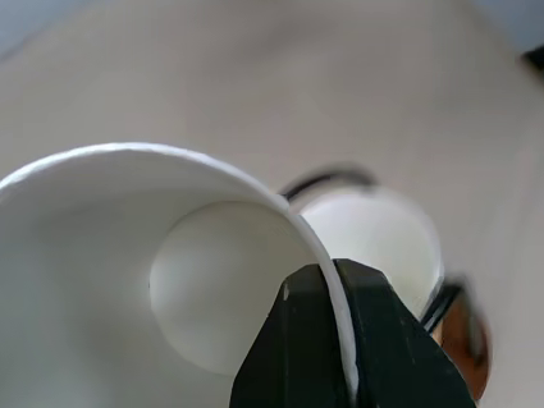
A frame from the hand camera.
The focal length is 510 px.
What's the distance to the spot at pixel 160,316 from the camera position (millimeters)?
The depth is 137 mm.
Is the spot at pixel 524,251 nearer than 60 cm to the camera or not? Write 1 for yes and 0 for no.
1
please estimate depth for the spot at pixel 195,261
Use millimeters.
Roughly 132 mm from the viewpoint.
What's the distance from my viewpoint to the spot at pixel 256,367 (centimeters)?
About 6.6 cm from the camera.
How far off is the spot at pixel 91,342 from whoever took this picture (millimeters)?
Roughly 121 mm.
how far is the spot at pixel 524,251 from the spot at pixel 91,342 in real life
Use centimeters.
About 25.6 cm.
